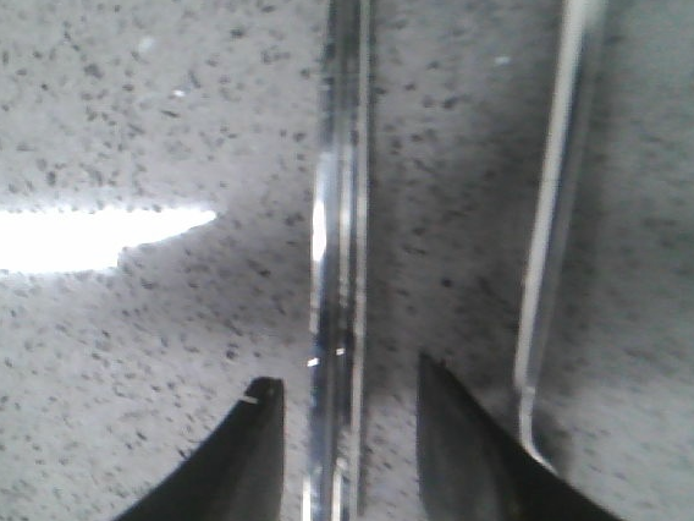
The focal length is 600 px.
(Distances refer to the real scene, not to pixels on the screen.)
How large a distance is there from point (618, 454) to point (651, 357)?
2.8 cm

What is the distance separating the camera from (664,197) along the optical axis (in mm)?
144

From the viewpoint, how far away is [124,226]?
0.14 m

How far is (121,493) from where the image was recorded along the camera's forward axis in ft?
0.51

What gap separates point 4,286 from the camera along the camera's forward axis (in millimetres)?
138

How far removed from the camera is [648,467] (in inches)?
6.41

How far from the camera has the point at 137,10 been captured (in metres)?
0.12

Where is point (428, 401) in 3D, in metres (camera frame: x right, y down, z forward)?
(0.014, 0.024, 0.104)

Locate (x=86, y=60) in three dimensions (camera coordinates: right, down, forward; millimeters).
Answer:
(-55, -42, 127)

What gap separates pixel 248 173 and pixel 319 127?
0.062 ft

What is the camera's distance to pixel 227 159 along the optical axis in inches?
5.29

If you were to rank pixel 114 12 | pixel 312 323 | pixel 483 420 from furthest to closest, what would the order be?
pixel 312 323, pixel 114 12, pixel 483 420

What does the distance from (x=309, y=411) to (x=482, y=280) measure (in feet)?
0.18

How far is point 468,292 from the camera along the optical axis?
0.481 ft

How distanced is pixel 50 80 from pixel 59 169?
0.02 meters

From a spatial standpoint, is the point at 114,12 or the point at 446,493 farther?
the point at 114,12

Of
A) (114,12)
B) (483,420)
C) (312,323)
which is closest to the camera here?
(483,420)

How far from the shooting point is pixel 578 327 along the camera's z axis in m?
0.15

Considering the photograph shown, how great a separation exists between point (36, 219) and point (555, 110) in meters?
0.12

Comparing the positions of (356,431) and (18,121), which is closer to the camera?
(18,121)

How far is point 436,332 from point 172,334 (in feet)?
0.21

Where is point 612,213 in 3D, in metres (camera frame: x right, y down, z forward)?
(0.063, -0.011, 0.144)

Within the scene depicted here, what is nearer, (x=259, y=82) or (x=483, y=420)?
(x=483, y=420)
